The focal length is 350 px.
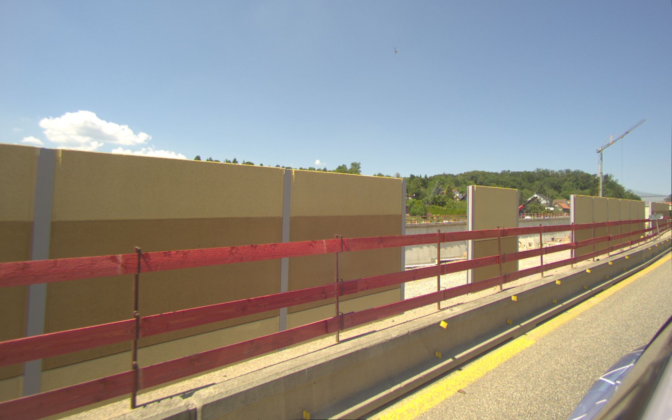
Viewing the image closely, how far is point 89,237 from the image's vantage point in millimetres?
6441

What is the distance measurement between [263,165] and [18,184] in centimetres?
468

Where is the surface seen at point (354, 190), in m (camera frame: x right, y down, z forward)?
(0.71, -0.46, 10.90)

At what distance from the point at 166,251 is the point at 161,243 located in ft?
0.65

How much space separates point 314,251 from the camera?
982 cm

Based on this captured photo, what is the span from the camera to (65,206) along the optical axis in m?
6.24

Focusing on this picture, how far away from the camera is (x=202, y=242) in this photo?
7.78 meters

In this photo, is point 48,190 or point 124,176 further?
point 124,176

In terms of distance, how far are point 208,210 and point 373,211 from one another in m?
5.44

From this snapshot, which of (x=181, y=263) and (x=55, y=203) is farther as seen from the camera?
(x=181, y=263)

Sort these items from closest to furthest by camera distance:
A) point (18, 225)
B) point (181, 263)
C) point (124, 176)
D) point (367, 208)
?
point (18, 225), point (124, 176), point (181, 263), point (367, 208)

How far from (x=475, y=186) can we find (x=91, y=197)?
47.5 feet

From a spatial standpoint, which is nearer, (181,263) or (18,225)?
(18,225)

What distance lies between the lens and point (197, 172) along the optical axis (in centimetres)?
778

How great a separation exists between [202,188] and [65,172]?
2449 mm

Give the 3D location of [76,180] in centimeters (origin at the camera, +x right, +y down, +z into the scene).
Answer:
(-467, -46, 636)

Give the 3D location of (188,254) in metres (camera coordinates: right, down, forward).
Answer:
(-3.12, 1.01, 7.57)

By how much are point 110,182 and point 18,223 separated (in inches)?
58.8

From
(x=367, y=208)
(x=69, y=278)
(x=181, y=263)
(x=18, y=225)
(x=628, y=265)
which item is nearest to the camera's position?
(x=18, y=225)

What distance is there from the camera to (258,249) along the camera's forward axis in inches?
342

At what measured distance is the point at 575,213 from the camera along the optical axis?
83.6 ft

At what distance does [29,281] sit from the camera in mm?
5912

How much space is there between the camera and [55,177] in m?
6.18
